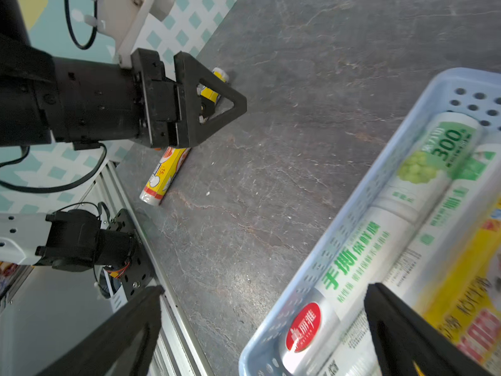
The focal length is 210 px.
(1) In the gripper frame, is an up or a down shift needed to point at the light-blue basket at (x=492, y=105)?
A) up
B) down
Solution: A
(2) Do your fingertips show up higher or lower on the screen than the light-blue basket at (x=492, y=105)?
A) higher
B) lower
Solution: B
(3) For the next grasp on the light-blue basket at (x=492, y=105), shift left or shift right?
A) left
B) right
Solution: B
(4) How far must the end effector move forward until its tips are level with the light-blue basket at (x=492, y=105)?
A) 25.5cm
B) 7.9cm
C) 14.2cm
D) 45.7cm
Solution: C
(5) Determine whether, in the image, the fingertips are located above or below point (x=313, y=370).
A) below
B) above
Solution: B
